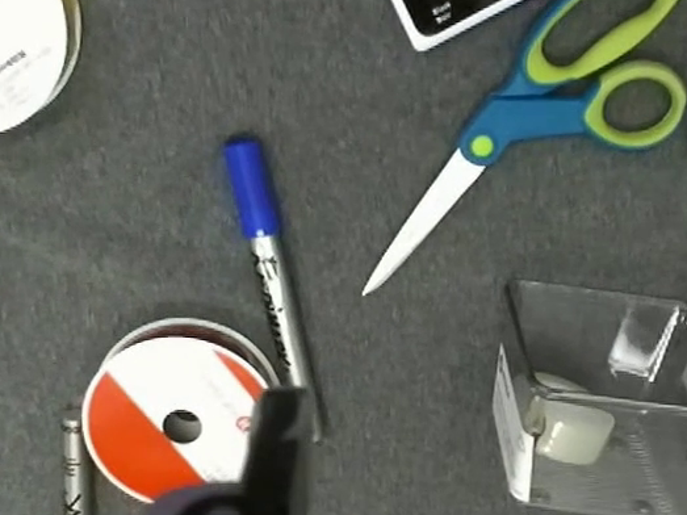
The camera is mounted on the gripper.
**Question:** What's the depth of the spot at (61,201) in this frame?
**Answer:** 47.5 cm

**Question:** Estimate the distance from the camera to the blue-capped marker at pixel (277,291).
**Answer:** 47.4 cm

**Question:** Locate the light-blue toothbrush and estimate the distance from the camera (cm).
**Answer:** light-blue toothbrush not found

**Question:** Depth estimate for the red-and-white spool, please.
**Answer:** 48.2 cm

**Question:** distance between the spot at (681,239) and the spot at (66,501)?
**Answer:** 35.4 cm

